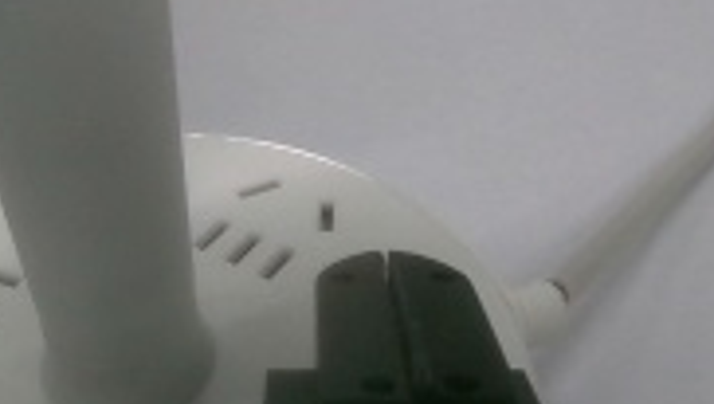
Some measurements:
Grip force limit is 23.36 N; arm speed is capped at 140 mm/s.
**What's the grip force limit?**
The grip force limit is 23.36 N.

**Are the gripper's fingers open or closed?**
Closed, or nearly so

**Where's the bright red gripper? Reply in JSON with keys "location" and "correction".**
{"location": "bottom, right of centre", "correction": "The gripper is dark grey or black, not bright red."}

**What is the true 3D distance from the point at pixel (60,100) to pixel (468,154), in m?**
Roughly 0.138 m

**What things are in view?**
A rounded white object with small slots, a thick pale post, a thinner pale rod, and a dark two-fingered gripper on a plain light background.

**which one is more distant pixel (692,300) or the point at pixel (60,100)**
Pixel (692,300)

